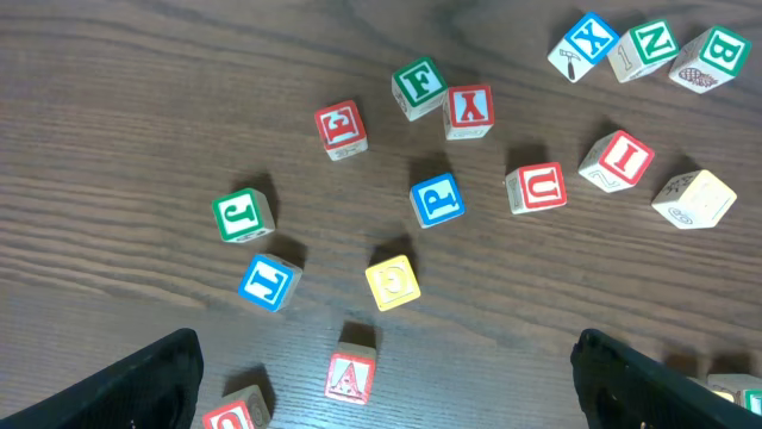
- If you convert top-origin pixel y to y-up coordinates using y' = height - y, which has the smaller y', the blue-framed cube at [435, 194] or the yellow cube at [389, 274]?
- the yellow cube
- If this image loads line by line from the top down, which of the red-framed cube at [337, 118] or the blue-framed cube at [435, 194] appears on screen first?
- the red-framed cube
